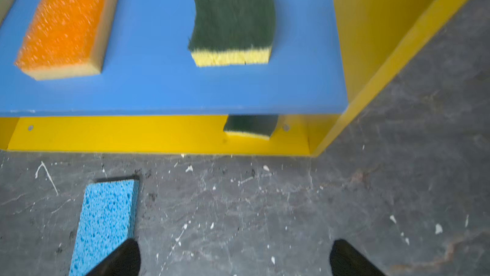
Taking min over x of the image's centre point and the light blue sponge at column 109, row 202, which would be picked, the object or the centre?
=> the object
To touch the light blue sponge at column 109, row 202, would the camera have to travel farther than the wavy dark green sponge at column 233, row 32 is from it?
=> yes
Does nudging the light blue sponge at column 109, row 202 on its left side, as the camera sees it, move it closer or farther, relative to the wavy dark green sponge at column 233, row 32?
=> closer
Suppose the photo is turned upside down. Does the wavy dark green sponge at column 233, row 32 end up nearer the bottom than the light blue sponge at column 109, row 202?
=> yes
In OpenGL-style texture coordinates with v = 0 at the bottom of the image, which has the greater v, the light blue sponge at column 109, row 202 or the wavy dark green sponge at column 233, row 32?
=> the wavy dark green sponge
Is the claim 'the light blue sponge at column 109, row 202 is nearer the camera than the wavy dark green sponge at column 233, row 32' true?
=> no
